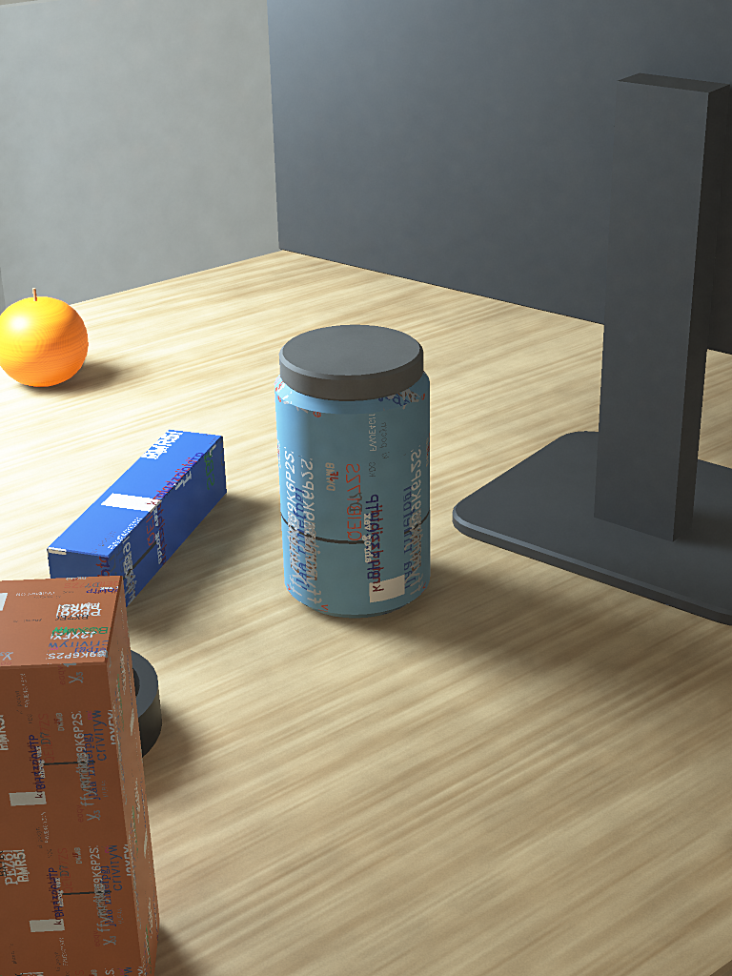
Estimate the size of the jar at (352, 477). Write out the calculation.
Actual size ≈ 16.5 cm
Edge pixels: (352, 325), (352, 617)
Size in pixels = 617 - 325 = 292 px
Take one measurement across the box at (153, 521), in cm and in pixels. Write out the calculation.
Actual size ≈ 5.6 cm
Edge pixels: (112, 485), (179, 544)
Size in pixels = √((179 - 112)² + (544 - 485)²) = 89 px
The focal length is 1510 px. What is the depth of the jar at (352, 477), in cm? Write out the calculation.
Depth = focal length × actual size / size in pixels = 1510 × 16.5 / 292 = 85.3 cm
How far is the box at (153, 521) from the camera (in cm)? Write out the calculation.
Depth = focal length × actual size / size in pixels = 1510 × 5.6 / 89 = 95.0 cm
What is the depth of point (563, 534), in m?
0.931
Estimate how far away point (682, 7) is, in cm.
81.7
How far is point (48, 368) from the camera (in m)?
1.152
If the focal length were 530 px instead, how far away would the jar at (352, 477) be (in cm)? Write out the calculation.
Depth = focal length × actual size / size in pixels = 530 × 16.5 / 292 = 29.9 cm
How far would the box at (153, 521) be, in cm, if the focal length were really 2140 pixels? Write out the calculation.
Depth = focal length × actual size / size in pixels = 2140 × 5.6 / 89 = 134.7 cm
